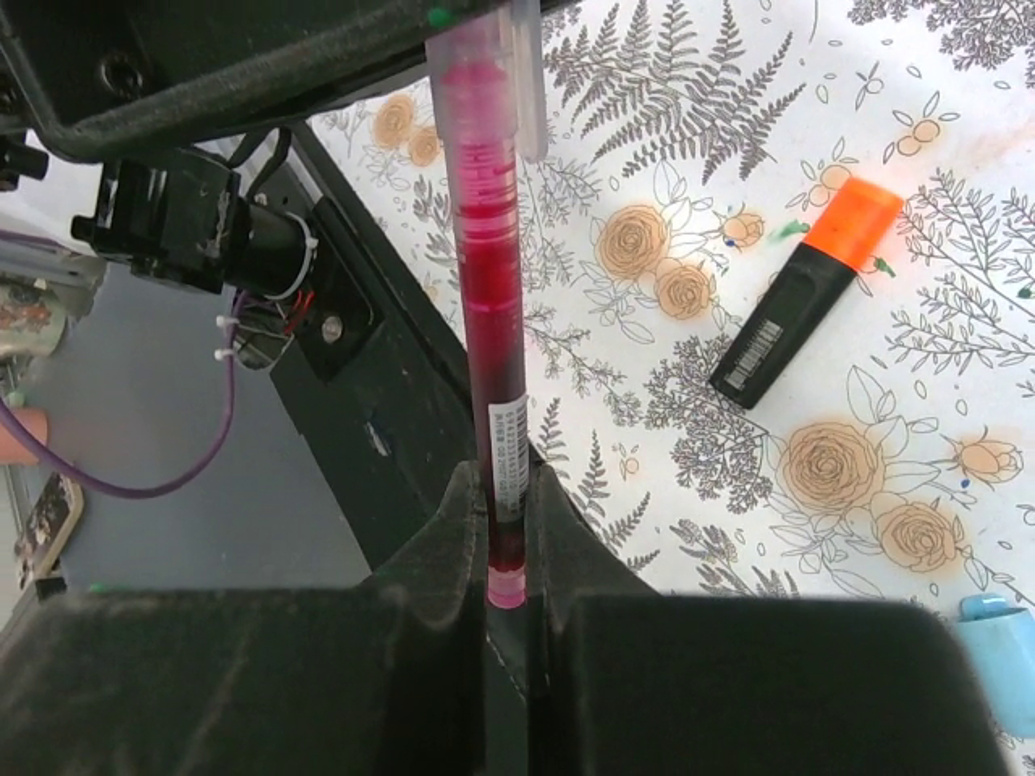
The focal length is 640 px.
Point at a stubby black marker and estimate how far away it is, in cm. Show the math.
Pixel: (838, 243)
Endpoints: (727, 397), (880, 188)
Size in the image = sqrt((880 - 727)**2 + (397 - 188)**2) = 259 px
Actual size ~ 10.5 cm
Depth = focal length * actual size / size in the image = 640 * 10.5 / 259 = 25.9 cm
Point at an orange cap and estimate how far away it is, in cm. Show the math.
Pixel: (864, 209)
Endpoints: (831, 256), (876, 185)
Size in the image = sqrt((876 - 831)**2 + (256 - 185)**2) = 84 px
Actual size ~ 3.3 cm
Depth = focal length * actual size / size in the image = 640 * 3.3 / 84 = 25.1 cm
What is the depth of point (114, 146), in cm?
9.0
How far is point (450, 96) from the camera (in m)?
0.081
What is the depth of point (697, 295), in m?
0.309
